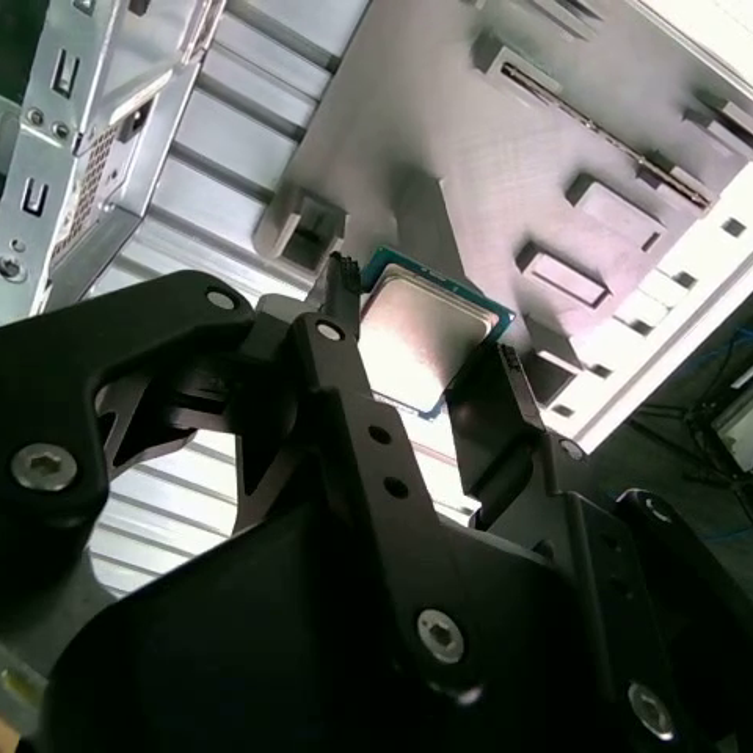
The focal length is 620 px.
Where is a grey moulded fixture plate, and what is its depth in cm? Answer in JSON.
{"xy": [574, 134], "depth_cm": 33.0}
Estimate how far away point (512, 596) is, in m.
0.083
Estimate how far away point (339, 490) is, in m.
0.082
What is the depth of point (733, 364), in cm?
143.4
